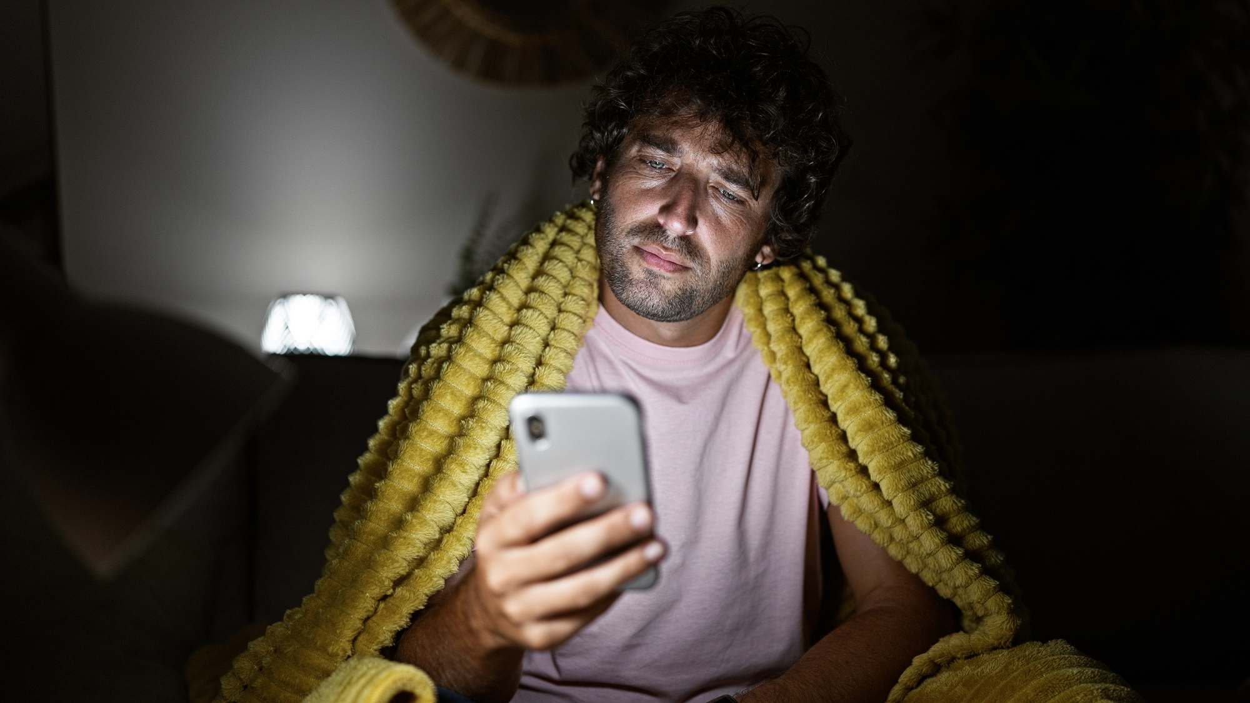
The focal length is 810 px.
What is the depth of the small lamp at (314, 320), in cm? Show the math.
Opposite edges: (262, 331), (355, 333)
Physical span ~ 29.2 cm
Apparent span = sqrt((355 - 262)**2 + (333 - 331)**2) = 93 px
Depth = focal length * physical span / apparent span = 810 * 29.2 / 93 = 254.3 cm
